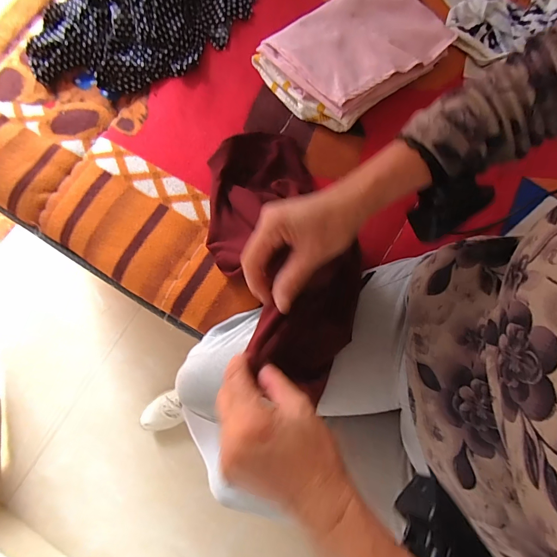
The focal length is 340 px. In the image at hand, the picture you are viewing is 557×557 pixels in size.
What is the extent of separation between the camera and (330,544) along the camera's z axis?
0.226 meters

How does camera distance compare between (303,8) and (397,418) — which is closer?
(397,418)

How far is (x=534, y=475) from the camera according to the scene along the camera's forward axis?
0.203 meters

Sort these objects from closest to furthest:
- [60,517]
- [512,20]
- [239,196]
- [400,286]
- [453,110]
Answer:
[453,110]
[400,286]
[239,196]
[512,20]
[60,517]

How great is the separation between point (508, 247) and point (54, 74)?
0.667m

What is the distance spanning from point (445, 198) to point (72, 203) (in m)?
0.488

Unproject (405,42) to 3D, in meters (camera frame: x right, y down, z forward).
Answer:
(0.191, -0.359, 0.501)

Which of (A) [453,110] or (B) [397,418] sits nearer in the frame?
(A) [453,110]

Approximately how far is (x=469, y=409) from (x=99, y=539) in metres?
0.943

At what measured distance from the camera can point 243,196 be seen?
0.463m

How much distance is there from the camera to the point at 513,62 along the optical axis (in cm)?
25.8

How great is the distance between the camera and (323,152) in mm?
512

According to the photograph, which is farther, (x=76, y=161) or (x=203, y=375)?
(x=76, y=161)

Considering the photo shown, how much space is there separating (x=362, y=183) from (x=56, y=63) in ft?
1.770

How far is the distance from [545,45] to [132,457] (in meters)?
1.053

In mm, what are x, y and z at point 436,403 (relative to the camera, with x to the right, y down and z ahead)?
(137, 107, 315)

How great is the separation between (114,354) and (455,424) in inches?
33.67

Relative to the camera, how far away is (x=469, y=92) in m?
0.266

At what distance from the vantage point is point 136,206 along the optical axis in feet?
1.611

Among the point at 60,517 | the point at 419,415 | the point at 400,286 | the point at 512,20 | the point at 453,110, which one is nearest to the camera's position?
the point at 453,110

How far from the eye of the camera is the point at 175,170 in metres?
0.499

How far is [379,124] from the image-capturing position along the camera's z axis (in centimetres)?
52.8

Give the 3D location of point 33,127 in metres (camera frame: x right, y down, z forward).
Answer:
(-0.376, -0.233, 0.498)
